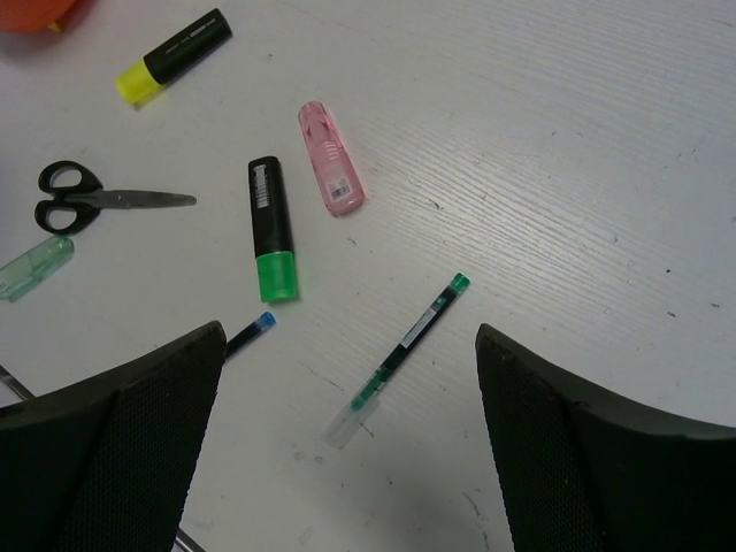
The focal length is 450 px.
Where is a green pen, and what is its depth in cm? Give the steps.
Pixel: (24, 273)
Endpoints: (25, 253), (42, 280)
Apparent size = sqrt((42 - 25)^2 + (280 - 253)^2) = 32 px
Physical size ≈ 2.6 cm
Depth = focal length * physical size / apparent size = 450 * 2.6 / 32 = 36.6 cm
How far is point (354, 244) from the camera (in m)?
0.311
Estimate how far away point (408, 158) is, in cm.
30.6
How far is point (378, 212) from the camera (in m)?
0.308
